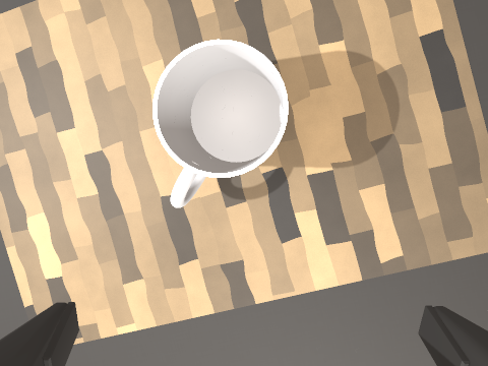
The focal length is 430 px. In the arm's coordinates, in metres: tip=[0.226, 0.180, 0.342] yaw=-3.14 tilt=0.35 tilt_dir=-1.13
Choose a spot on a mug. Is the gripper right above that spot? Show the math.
Mug: at (219, 112)
Going straight down, the gripper lands at: (270, 191)
Gap right in the picture: about -0.045 m
Gap up in the picture: about 0.067 m
Picture right, in the arm's axes = (cos(yaw), sin(yaw)) = (cos(-3.14), sin(-3.14)) = (-1.000, -0.002)
Picture up, in the arm's axes = (-sin(yaw), cos(yaw)) = (0.002, -1.000)
Move = gap right * picture right + gap up * picture up = -0.045 * (-1.000, -0.002) + 0.067 * (0.002, -1.000) = (0.045, -0.067) m
New position = tip + move = (0.226, 0.180) + (0.045, -0.067) = (0.271, 0.113) m
Length of the move = sqrt(0.045^2 + (-0.067)^2) = 0.081 m
Lined up (within 0.02 m)? 0.081 >= 0.02, so no
